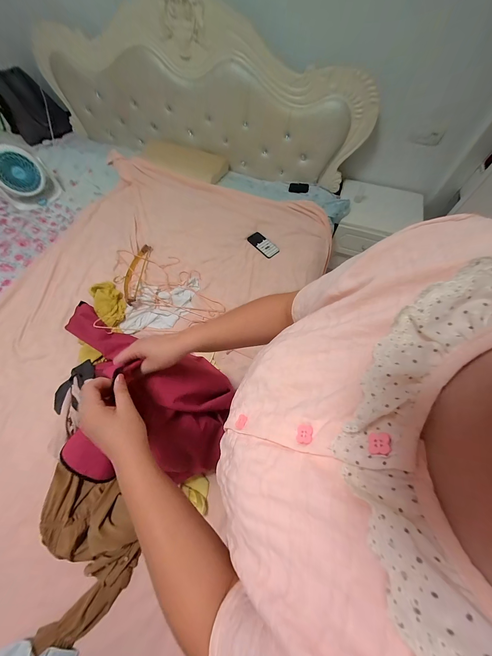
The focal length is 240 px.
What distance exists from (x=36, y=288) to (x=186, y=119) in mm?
1057

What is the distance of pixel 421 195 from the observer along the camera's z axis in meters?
1.290

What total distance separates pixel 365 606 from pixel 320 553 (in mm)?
34

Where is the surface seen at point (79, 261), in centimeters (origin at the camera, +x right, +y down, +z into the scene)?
(-67.0, -26.8, 96.9)

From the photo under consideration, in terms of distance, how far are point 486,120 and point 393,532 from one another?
150.7cm

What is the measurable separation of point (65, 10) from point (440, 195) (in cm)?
187.1

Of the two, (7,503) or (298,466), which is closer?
(298,466)

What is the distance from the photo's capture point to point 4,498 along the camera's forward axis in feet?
2.214

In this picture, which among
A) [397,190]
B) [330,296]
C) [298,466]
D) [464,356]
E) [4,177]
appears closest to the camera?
[464,356]

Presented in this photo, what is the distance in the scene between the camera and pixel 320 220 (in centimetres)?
115.0

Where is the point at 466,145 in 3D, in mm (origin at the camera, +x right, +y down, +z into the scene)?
(939, -778, 1025)

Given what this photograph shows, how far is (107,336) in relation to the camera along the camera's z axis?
0.821 meters

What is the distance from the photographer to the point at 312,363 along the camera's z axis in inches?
9.31

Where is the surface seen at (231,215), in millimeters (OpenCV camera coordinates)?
(-70, -544, 1159)

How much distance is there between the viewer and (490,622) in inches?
3.98

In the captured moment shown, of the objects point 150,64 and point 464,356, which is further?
point 150,64

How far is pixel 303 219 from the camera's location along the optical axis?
1140 mm

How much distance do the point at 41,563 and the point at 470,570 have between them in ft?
3.007

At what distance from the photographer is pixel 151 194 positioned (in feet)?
3.832

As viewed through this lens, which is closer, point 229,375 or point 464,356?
point 464,356

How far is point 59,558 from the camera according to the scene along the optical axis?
0.594 meters

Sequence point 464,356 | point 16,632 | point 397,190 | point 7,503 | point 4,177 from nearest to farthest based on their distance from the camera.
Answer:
1. point 464,356
2. point 16,632
3. point 7,503
4. point 4,177
5. point 397,190

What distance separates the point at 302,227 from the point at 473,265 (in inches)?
42.42
